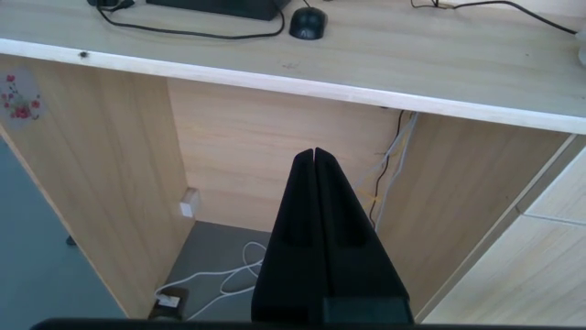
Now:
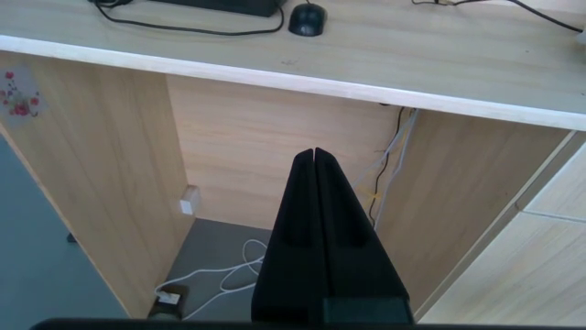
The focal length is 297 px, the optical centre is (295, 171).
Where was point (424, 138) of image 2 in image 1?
[424, 141]
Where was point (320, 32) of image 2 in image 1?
[321, 35]
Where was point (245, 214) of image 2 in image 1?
[246, 217]
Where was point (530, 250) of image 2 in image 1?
[531, 253]
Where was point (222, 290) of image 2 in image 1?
[222, 292]
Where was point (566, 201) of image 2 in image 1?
[567, 204]
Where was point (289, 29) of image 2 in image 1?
[290, 33]
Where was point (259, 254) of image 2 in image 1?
[259, 257]
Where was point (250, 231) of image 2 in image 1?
[250, 234]
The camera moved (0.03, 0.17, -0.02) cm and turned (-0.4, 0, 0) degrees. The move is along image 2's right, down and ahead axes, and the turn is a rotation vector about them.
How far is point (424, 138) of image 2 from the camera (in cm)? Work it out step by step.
Same point in image 1: (424, 141)
Lens distortion: small
With the camera's turn undone = (424, 141) rotated by (0.4, 0, 0) degrees = (424, 139)
Parallax in y = 139 − 138 = 1 px, too small to triangulate
Depth by eye ≈ 82.9 cm
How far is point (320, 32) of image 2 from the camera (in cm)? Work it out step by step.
Same point in image 1: (321, 35)
Lens distortion: small
With the camera's turn undone = (321, 35) rotated by (0.4, 0, 0) degrees = (321, 32)
Parallax in x = 321 − 320 = 1 px, too small to triangulate
Depth by eye ≈ 35.0 cm
